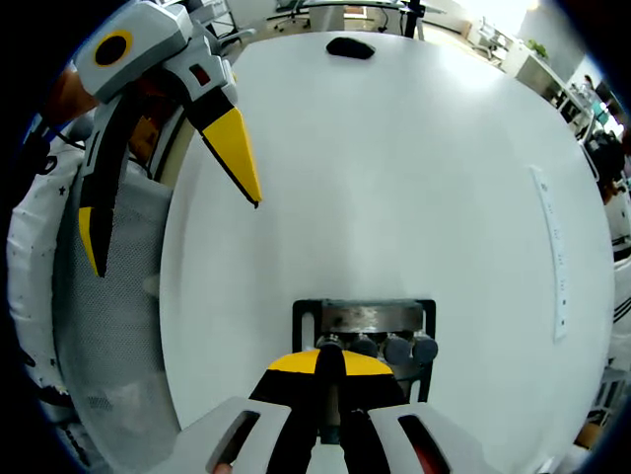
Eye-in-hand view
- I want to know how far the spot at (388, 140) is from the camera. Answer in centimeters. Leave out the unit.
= 22
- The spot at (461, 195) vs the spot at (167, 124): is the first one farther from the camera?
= no
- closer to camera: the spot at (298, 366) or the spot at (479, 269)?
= spot at (298, 366)
